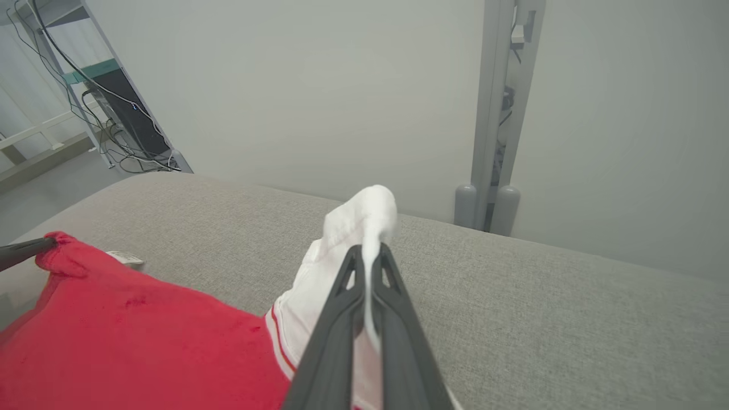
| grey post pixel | (x=495, y=114) |
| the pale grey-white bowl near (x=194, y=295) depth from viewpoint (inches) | not visible |
